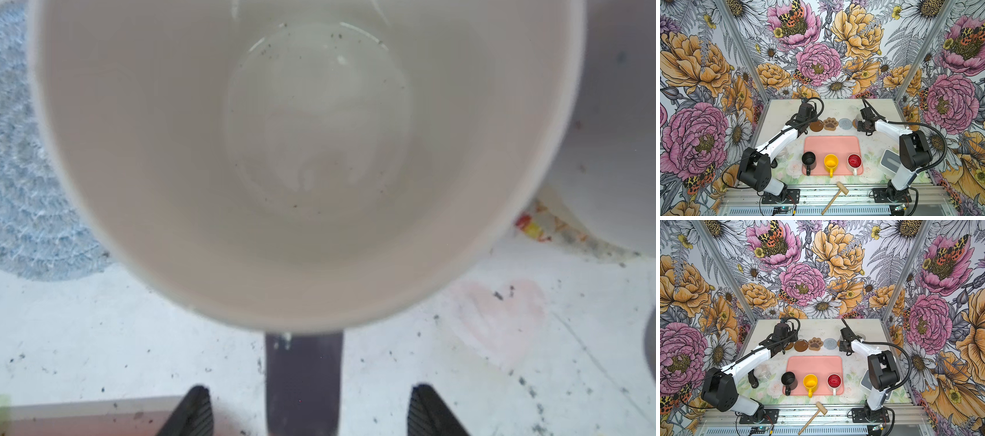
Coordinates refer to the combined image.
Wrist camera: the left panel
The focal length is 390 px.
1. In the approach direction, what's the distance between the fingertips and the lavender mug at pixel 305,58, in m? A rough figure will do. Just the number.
0.08
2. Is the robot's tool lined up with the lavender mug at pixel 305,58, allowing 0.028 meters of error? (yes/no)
no
